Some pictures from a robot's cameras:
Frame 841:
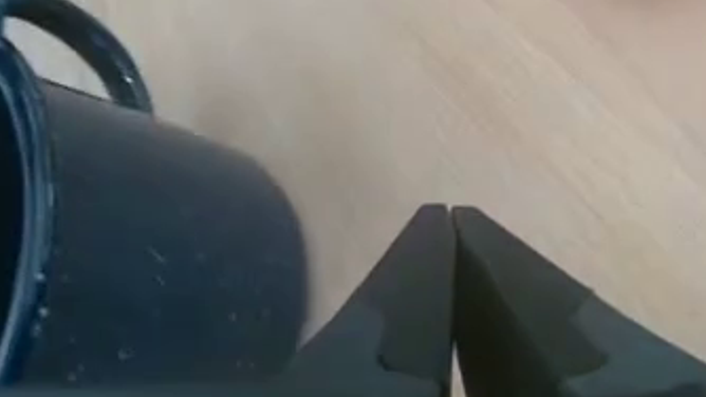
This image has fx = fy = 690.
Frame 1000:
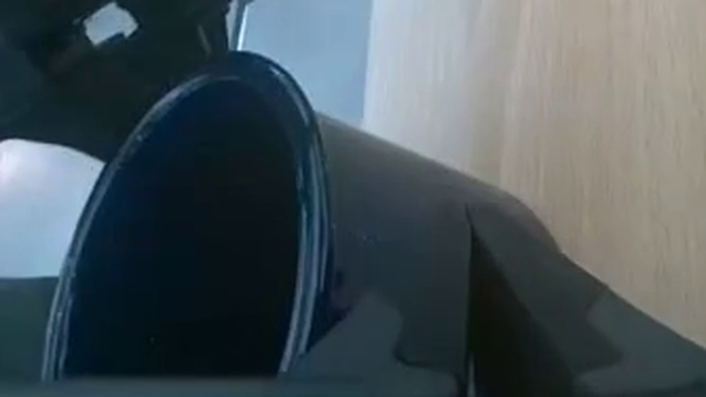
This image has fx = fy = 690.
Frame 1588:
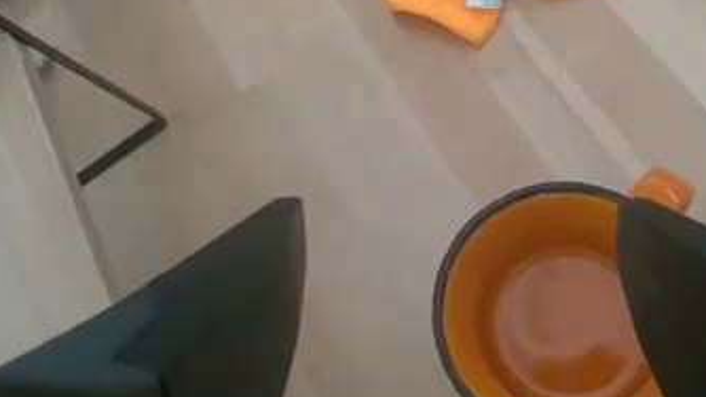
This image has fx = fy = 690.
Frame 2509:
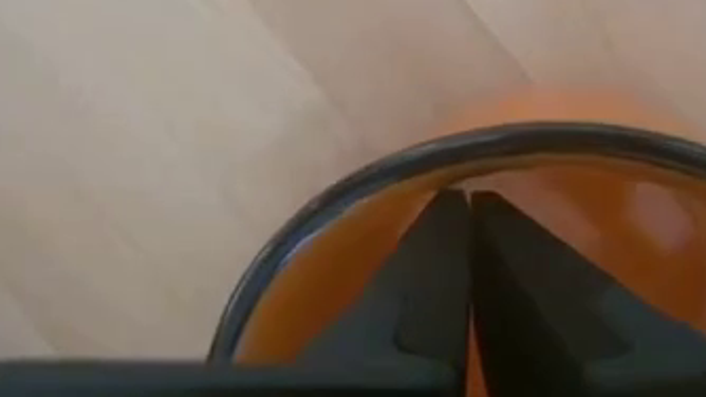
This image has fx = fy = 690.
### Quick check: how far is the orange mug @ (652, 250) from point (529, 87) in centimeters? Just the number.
5.4

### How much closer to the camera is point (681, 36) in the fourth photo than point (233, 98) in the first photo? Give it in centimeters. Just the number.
4.4

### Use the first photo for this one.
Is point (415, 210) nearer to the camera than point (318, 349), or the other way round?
point (318, 349)

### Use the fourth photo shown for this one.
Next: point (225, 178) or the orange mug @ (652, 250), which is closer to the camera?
orange mug @ (652, 250)

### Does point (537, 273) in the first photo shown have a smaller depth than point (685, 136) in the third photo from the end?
Yes.

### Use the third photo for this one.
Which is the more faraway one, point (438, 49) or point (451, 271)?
point (438, 49)

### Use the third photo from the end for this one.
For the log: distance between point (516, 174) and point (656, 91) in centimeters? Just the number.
4.2

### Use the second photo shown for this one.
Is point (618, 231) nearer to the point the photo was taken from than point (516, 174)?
Yes.

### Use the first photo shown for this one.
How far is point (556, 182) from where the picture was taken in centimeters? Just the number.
15.5

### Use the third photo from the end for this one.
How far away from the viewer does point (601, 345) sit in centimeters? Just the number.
6.3

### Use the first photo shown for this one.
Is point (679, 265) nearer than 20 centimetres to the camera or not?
Yes.

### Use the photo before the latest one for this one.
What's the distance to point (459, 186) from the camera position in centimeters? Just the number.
42.0

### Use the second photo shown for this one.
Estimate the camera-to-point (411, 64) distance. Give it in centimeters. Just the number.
22.0

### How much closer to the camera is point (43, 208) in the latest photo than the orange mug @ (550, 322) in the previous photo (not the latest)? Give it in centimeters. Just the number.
13.1

